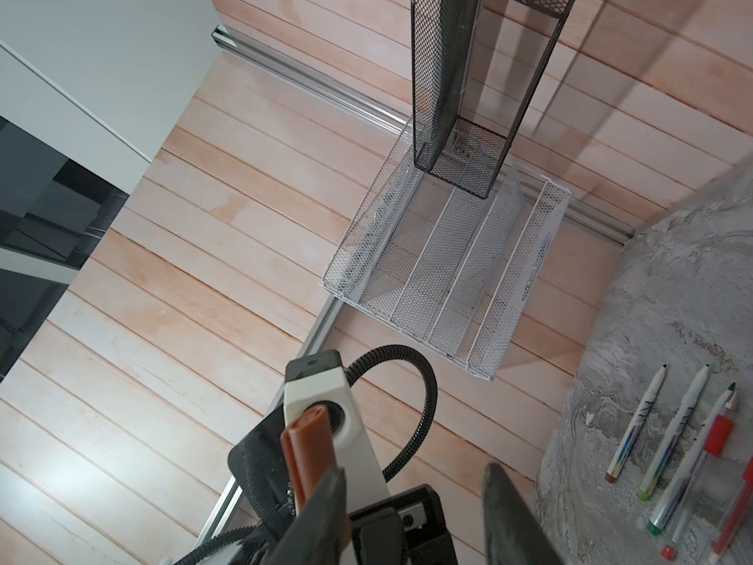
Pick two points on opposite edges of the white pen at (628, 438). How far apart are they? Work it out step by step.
Real span ≈ 13.4 cm
Endpoints: (608, 481), (665, 364)
Span in the image = √((665 - 608)² + (481 - 364)²) = 130 px
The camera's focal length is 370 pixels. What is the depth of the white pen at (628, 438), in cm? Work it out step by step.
Distance from the camera = focal length × real span / span in the image = 370 × 13.4 / 130 = 38.1 cm
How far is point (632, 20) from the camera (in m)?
0.425
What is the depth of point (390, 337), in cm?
71.5
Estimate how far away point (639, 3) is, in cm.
40.7
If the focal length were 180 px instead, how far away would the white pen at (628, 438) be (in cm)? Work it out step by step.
Distance from the camera = focal length × real span / span in the image = 180 × 13.4 / 130 = 18.6 cm
